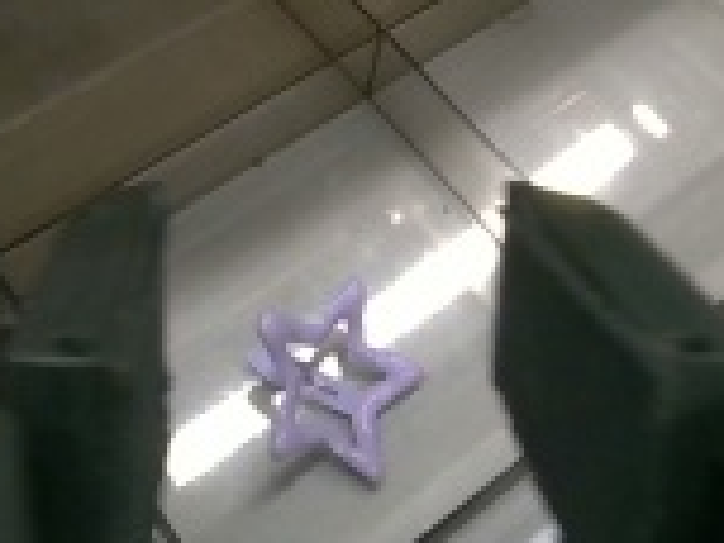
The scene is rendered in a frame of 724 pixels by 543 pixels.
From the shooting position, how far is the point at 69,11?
0.121 m

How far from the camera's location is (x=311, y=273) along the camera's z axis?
170 mm

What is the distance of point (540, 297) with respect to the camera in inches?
3.52

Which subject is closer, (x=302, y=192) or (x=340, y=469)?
(x=340, y=469)

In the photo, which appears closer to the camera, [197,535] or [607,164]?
[197,535]

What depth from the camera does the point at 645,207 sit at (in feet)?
0.603

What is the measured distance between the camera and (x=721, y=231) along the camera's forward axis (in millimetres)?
184

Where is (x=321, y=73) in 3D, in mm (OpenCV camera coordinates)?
(-7, -33, 170)

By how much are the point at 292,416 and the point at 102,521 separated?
83 millimetres

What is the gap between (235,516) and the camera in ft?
0.494

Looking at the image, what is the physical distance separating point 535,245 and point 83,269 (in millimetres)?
38

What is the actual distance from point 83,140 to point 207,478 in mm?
53

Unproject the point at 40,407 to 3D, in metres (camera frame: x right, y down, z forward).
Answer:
(-0.023, 0.010, 0.073)

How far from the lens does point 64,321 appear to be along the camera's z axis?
0.077 m

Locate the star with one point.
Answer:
[335,388]

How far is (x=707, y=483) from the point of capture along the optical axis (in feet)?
0.247

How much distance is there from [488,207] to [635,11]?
0.182ft

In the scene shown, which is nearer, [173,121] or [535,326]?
[535,326]
